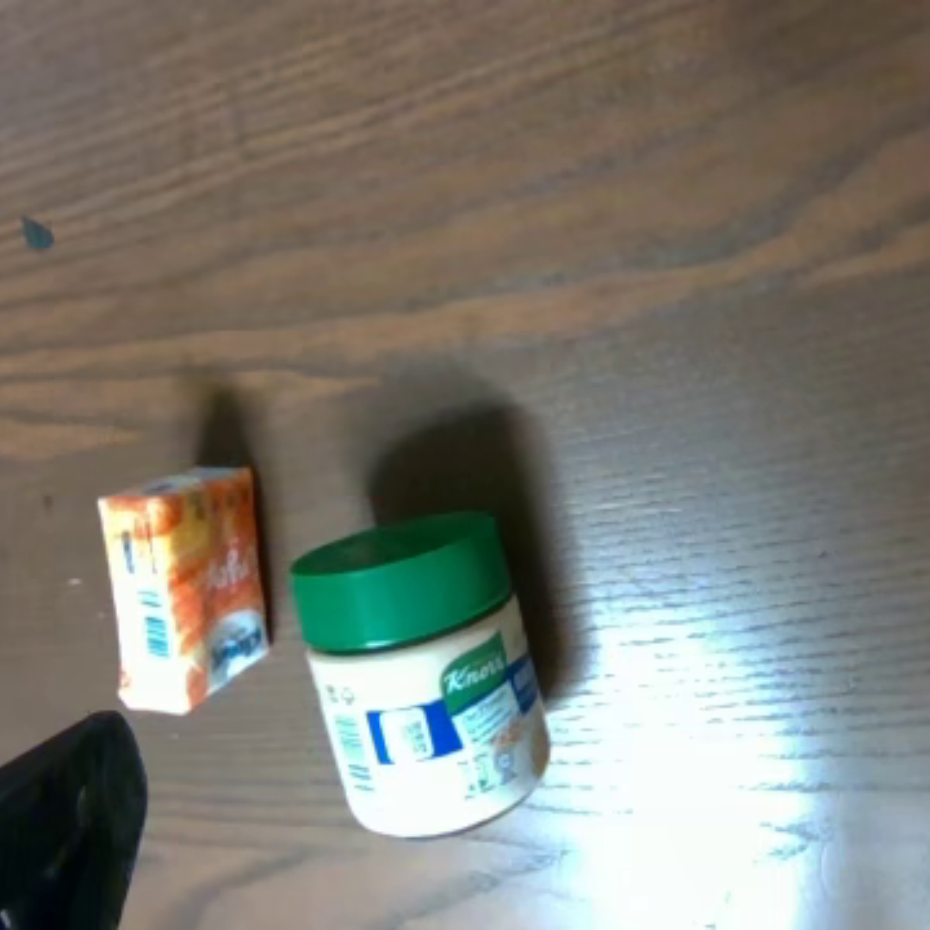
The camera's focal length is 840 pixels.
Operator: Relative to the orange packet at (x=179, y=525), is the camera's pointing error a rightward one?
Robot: yes
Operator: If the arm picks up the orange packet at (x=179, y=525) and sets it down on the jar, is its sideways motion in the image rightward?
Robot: yes
